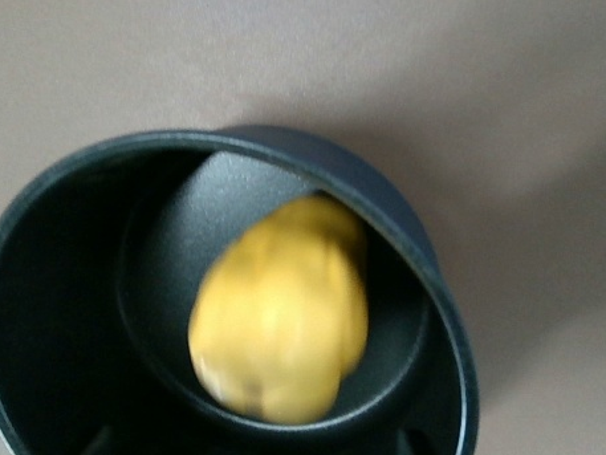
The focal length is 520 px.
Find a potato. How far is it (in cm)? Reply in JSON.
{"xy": [279, 319], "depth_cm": 16.4}
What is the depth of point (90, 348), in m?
0.231
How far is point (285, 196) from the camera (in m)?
0.222
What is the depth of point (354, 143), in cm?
21.3
